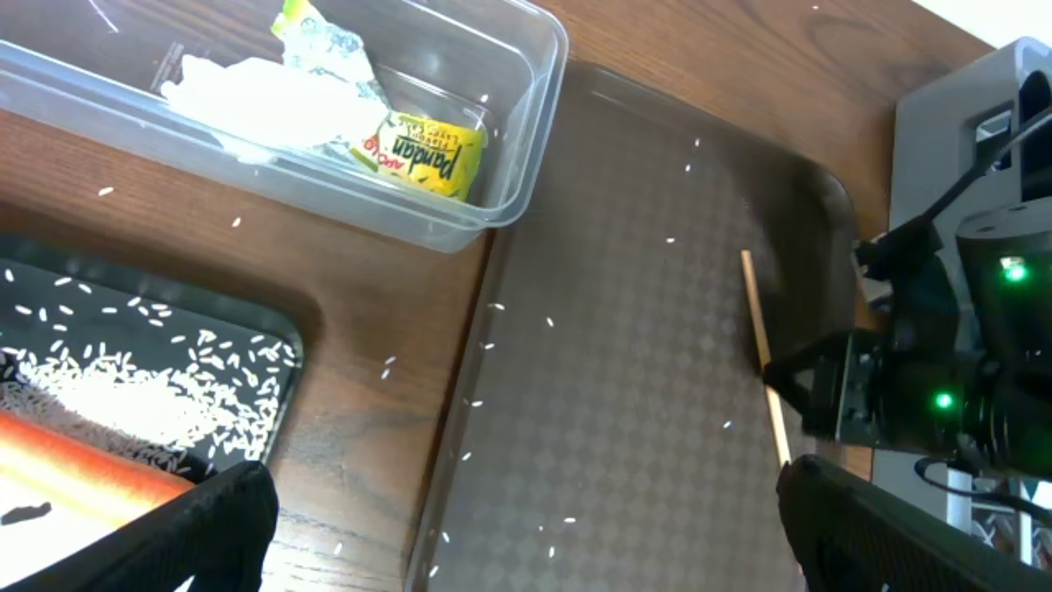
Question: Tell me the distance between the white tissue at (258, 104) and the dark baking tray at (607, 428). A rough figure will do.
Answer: 290 mm

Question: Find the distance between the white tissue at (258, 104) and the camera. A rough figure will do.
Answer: 301 mm

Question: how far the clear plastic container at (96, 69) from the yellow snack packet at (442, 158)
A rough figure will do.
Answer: 204 mm

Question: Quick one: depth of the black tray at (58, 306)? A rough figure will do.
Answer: 275 mm

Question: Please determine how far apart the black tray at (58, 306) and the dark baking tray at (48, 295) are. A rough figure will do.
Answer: 8 mm

